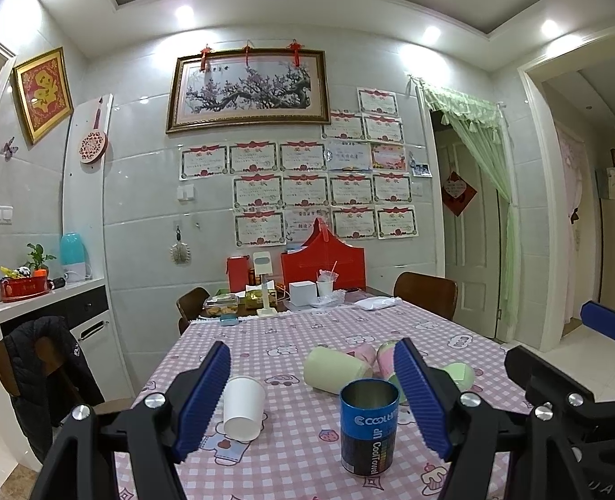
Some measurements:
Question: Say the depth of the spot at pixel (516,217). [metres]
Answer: 1.82 meters

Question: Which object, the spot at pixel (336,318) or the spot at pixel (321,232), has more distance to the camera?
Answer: the spot at pixel (321,232)

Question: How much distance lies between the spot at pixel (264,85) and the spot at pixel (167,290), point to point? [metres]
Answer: 1.32 meters

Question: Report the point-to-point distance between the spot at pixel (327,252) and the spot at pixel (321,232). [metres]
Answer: 0.10 meters

